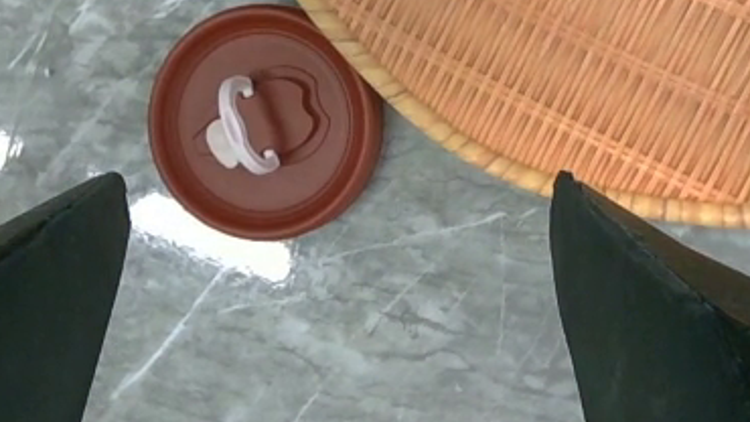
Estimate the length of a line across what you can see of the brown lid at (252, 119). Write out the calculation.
Real span ≈ 11.5 cm
Edge pixels: (180, 38), (337, 216)
Span in the image = √((337 − 180)² + (216 − 38)²) = 237 px
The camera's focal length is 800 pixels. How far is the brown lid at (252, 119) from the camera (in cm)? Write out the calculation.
Distance = focal length × real span ÷ span in the image = 800 × 11.5 ÷ 237 = 38.8 cm
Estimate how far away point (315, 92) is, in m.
0.382
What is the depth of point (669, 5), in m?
0.359
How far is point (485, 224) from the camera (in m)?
0.383
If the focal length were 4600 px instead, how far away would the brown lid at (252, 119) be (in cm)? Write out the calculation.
Distance = focal length × real span ÷ span in the image = 4600 × 11.5 ÷ 237 = 223.2 cm
